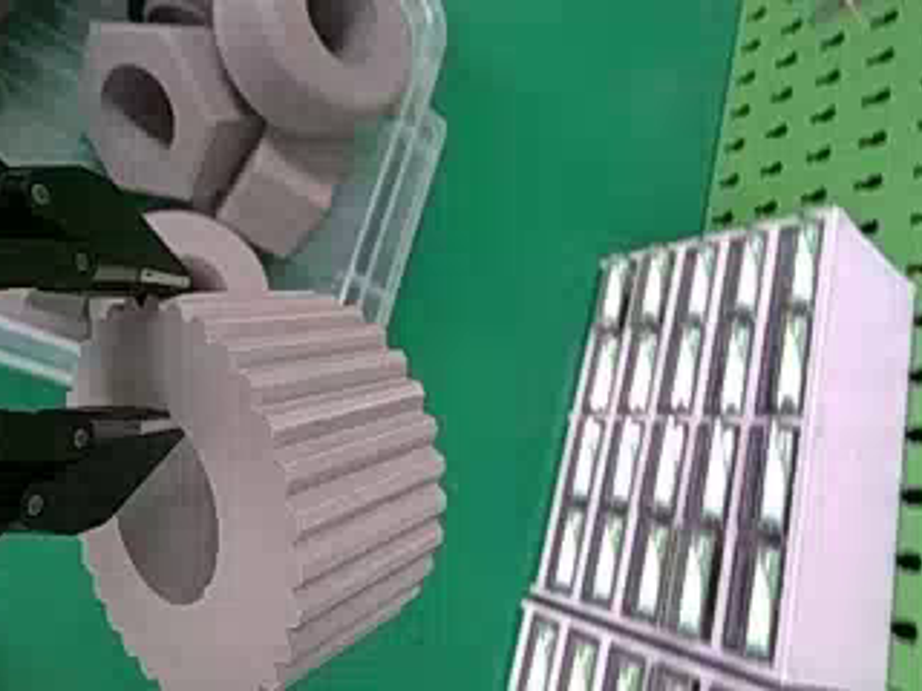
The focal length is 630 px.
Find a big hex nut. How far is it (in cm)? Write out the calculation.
Position in the image: (174, 128)
Opposite edges: (88, 111), (258, 119)
Apparent span = √((258 - 88)² + (119 - 111)²) = 170 px
Physical span ≈ 9.7 cm
Depth = focal length × physical span / apparent span = 630 × 9.7 / 170 = 35.9 cm
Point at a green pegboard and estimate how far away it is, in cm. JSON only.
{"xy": [883, 113], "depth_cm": 61.2}
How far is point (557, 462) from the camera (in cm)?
58.5
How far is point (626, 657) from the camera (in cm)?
45.0
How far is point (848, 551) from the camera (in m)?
0.43
